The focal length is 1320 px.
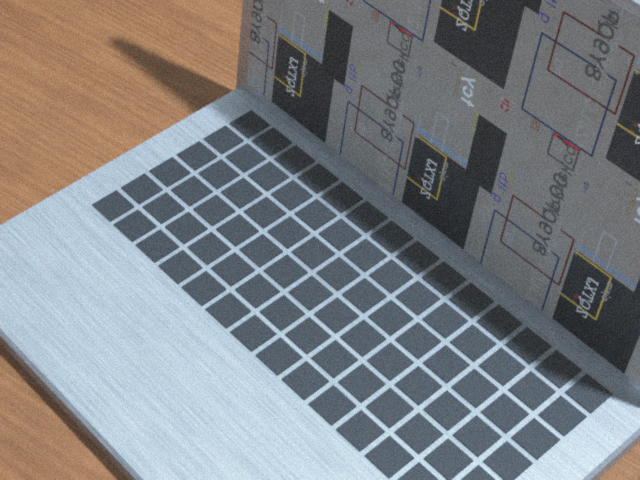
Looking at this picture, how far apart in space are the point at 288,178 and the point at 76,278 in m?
0.128

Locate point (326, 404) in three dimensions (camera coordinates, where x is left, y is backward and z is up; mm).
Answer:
(-3, -618, -77)

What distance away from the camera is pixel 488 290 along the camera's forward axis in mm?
667

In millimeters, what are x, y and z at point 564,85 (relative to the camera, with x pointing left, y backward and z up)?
(-106, -575, 67)

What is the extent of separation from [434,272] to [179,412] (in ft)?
0.495

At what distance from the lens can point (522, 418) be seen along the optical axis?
615mm

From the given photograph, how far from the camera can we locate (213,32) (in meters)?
0.817

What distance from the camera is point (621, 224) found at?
58.4cm

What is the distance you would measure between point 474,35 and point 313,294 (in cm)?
15.3

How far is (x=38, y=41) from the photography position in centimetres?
80.8

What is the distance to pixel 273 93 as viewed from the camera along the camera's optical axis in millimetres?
741

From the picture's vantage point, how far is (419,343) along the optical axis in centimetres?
64.3

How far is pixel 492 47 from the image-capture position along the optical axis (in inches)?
23.52

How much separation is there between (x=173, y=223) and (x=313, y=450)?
157mm

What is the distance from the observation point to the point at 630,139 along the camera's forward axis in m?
0.559

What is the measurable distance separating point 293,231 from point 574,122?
0.571 ft

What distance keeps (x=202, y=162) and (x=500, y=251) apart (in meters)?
0.175

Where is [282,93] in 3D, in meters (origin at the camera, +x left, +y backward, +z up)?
(0.021, -0.734, 0.081)
